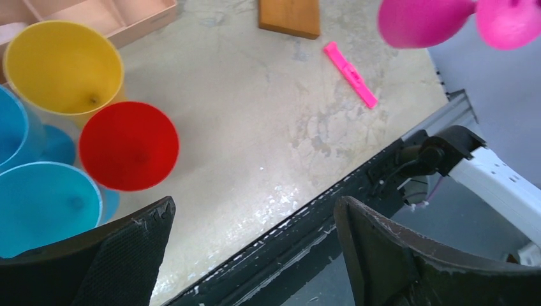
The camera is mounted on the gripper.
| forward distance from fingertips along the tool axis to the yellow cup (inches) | 7 |
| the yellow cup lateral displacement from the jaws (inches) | 8 to the left |
